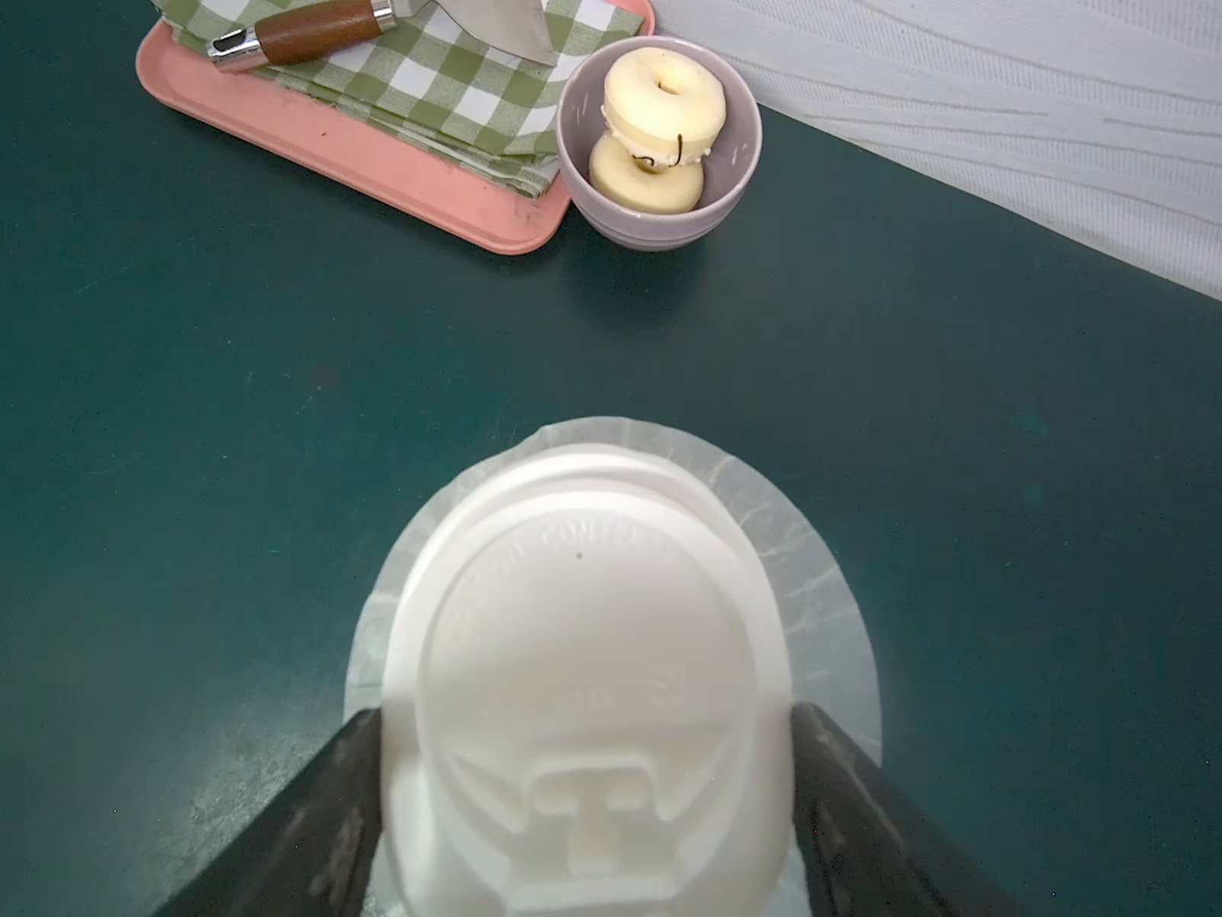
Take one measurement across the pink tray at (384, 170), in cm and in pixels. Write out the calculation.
Physical span ≈ 32.2 cm
Opposite edges: (136, 59), (557, 228)
Apparent span = √((557 − 136)² + (228 − 59)²) = 454 px
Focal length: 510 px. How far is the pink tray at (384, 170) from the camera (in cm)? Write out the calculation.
Depth = focal length × physical span ÷ apparent span = 510 × 32.2 ÷ 454 = 36.2 cm
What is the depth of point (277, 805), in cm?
7.3
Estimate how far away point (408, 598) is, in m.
0.10
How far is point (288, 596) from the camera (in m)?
0.29
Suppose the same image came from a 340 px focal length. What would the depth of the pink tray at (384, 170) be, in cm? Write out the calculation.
Depth = focal length × physical span ÷ apparent span = 340 × 32.2 ÷ 454 = 24.1 cm
